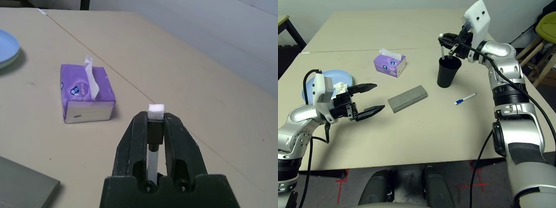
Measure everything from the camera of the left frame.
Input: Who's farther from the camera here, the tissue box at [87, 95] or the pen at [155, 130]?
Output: The tissue box.
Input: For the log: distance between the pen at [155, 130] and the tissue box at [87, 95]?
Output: 0.230m.
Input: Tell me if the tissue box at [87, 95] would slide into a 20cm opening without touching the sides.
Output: Yes.
